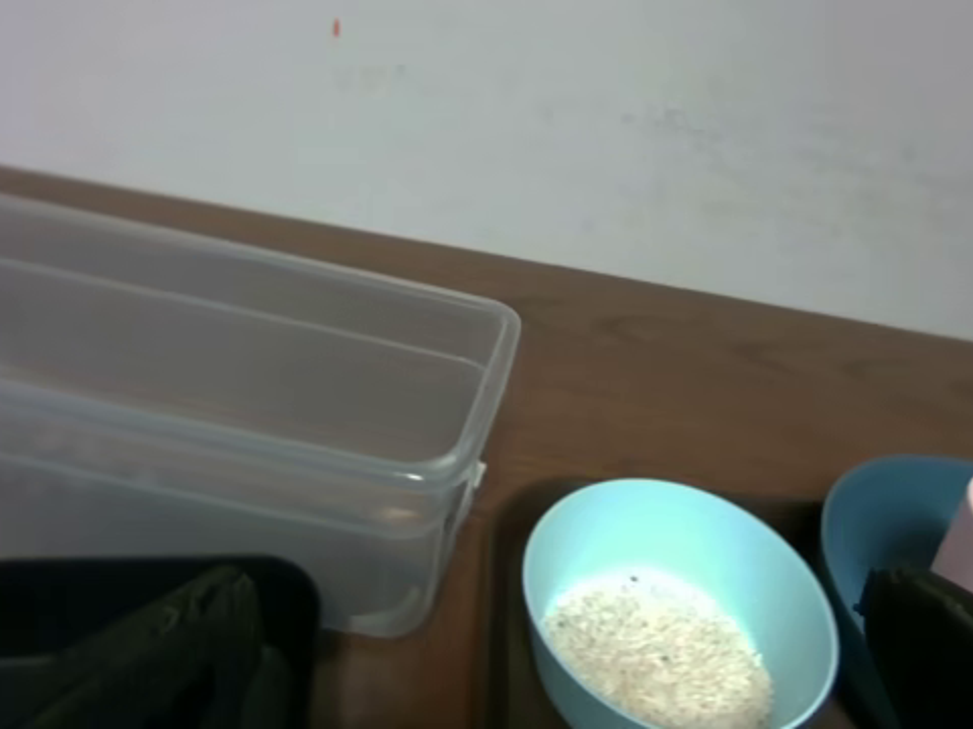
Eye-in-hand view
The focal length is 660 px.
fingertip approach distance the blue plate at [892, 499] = 0.215 m
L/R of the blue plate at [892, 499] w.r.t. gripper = Right
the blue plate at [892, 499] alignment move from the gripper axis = 0.180 m to the right; 0.147 m down
